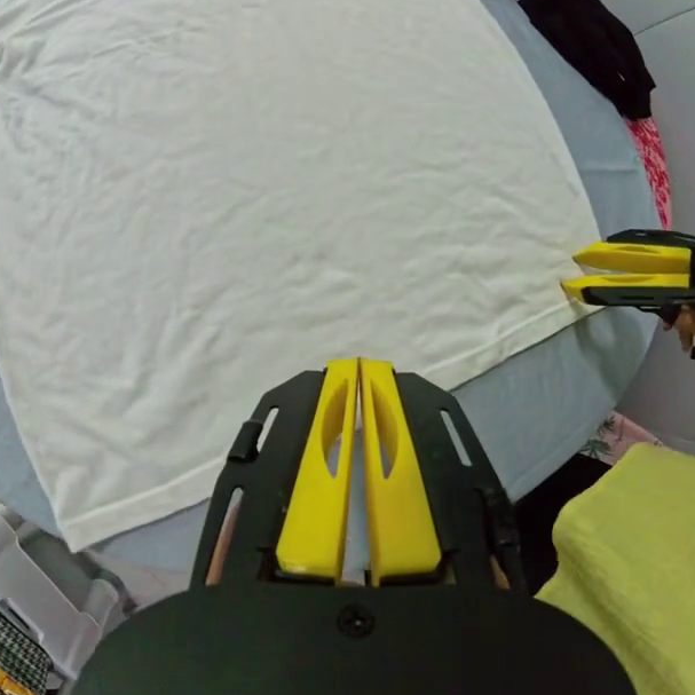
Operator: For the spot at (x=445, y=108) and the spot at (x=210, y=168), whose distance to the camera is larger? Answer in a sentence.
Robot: Ranking the spot at (x=445, y=108) and the spot at (x=210, y=168) by depth, the farther comes out as the spot at (x=445, y=108).
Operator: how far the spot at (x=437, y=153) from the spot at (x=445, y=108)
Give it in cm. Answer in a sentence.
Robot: From the spot at (x=437, y=153) to the spot at (x=445, y=108) it is 6.1 cm.
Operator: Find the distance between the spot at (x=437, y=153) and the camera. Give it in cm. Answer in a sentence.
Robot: Looking through the camera, the spot at (x=437, y=153) is about 26.4 cm away.
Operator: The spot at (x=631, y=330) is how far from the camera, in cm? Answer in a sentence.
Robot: The distance from the camera to the spot at (x=631, y=330) is 36.1 cm.
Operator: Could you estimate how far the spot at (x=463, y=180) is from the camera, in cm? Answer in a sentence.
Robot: The z-distance from the camera to the spot at (x=463, y=180) is 27.1 cm.
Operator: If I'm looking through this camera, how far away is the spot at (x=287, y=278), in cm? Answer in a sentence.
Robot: In camera coordinates, the spot at (x=287, y=278) has a depth of 23.4 cm.
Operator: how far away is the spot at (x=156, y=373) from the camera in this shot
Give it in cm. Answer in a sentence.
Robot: The camera is separated from the spot at (x=156, y=373) by 21.0 cm.
